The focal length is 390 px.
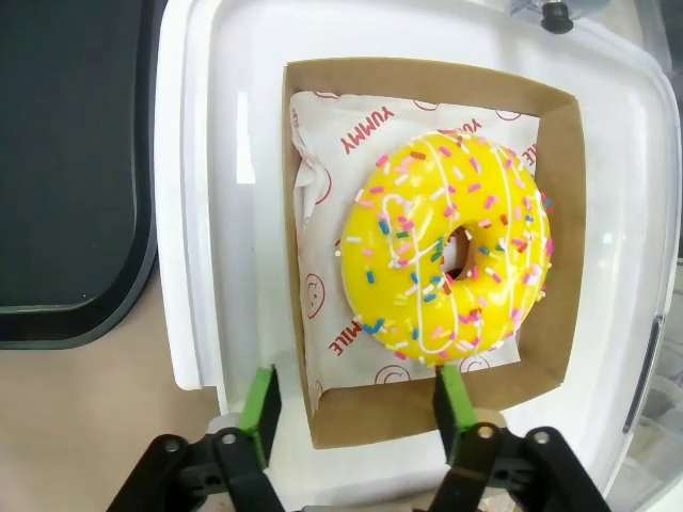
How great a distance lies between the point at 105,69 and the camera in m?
0.13

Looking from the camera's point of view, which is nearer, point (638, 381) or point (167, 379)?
point (167, 379)

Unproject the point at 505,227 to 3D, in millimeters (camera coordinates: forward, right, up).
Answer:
(135, 61, 14)

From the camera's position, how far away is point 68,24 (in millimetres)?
117

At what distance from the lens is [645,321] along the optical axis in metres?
0.21

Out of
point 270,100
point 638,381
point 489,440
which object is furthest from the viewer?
point 638,381

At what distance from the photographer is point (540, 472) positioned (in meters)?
0.08

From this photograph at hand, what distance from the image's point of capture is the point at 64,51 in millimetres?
120

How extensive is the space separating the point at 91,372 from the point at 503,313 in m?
0.18

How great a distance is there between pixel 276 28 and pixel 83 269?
0.13 metres

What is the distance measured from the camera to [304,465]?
176 mm

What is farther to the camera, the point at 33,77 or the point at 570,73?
the point at 570,73

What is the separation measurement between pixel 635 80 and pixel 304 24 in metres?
0.21

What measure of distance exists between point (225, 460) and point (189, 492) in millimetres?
17

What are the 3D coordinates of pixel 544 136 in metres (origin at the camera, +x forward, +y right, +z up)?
(0.159, 0.097, 0.061)

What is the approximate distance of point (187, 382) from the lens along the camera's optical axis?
0.13 meters

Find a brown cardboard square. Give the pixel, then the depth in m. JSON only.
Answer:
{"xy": [566, 213], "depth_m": 0.157}

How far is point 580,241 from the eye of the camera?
15.2 cm

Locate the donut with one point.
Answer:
(448,245)
